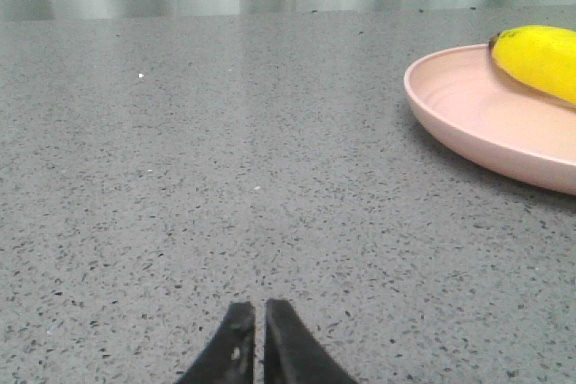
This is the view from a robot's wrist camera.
Is the plate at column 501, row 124 leftwards compared to the claw? Nope.
How far does the arm still need to advance before the fingertips are even with the plate, in cm? Just the number. 20.9
